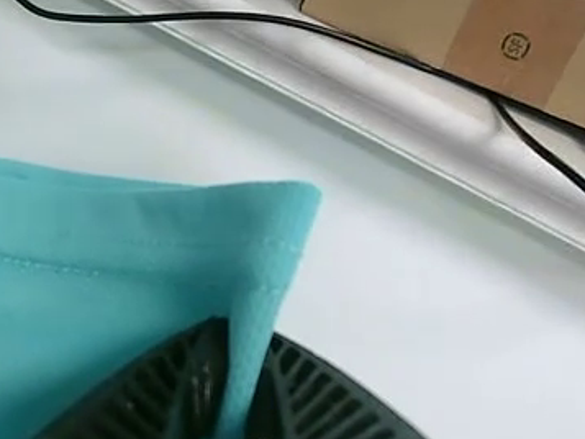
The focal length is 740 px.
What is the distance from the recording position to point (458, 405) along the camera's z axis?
347 mm

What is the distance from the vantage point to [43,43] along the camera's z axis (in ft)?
1.157

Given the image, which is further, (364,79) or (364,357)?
(364,357)

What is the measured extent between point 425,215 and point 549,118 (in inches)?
2.53

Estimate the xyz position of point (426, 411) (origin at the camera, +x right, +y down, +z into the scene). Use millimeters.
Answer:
(64, 92, 354)

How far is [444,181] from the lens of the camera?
0.986ft

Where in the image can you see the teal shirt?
(4, 316)

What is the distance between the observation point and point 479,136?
283mm

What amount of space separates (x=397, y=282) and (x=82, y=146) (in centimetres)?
16.8

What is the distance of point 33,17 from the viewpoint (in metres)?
0.349

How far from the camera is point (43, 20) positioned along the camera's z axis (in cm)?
34.7

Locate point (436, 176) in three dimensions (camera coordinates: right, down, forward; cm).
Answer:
(5.9, -1.8, 30.1)

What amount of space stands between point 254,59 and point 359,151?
0.189 feet

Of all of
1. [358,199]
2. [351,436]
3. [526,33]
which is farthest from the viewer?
[358,199]

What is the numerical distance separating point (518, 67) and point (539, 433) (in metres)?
0.169

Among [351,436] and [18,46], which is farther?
[18,46]

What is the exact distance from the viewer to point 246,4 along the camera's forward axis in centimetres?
29.9

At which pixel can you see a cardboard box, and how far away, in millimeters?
(543, 22), 271 millimeters

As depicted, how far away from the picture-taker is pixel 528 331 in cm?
31.9
